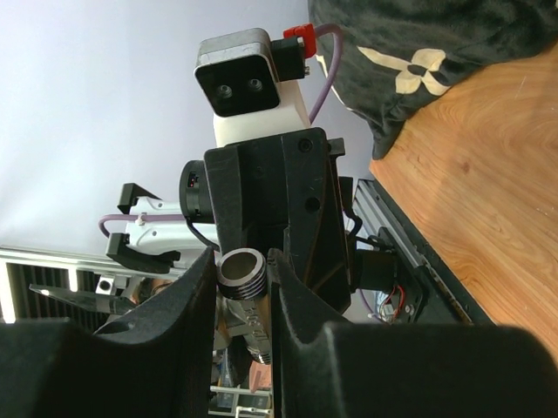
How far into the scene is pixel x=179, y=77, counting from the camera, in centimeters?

75.3 cm

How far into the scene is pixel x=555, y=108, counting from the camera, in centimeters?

32.9 cm

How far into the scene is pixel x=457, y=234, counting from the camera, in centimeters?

45.2 cm

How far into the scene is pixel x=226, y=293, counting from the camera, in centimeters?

10.1 cm

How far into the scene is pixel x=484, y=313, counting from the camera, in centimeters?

39.4 cm

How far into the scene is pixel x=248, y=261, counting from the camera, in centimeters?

12.8 cm

